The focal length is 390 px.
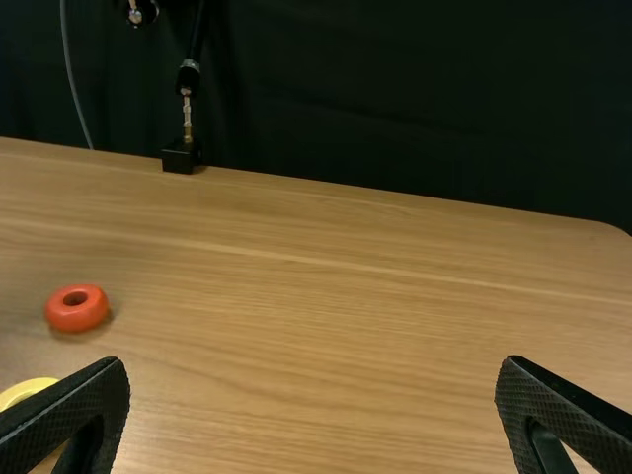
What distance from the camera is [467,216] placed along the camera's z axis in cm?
57.0

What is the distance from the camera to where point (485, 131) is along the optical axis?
2.117ft

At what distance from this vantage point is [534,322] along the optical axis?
1.231ft

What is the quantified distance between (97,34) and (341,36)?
1.311ft

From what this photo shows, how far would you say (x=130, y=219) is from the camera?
0.451 meters

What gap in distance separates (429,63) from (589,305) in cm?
41.9

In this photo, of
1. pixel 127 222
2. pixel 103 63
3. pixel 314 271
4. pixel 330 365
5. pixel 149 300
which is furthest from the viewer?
pixel 103 63

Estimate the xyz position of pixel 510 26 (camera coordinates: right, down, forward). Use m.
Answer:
(0.300, -0.319, 0.568)

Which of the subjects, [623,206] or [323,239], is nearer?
[323,239]

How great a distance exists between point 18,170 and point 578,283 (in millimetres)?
742

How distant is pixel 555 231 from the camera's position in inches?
22.30

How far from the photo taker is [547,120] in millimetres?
624

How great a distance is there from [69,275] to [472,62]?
622 millimetres

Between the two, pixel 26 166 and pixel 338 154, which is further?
pixel 338 154

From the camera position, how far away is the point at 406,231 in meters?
0.508

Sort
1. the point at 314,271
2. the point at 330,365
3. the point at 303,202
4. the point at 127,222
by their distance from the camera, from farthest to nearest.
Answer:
1. the point at 303,202
2. the point at 127,222
3. the point at 314,271
4. the point at 330,365

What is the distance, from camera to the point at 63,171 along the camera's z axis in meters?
0.542

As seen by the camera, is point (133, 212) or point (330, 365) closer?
point (330, 365)

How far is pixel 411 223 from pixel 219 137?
0.394m

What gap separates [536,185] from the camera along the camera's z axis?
0.676 meters

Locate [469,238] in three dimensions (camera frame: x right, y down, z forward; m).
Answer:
(0.214, 0.000, 0.513)

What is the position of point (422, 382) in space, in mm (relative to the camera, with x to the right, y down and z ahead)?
(87, 111, 295)

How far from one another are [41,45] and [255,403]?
71.7 cm
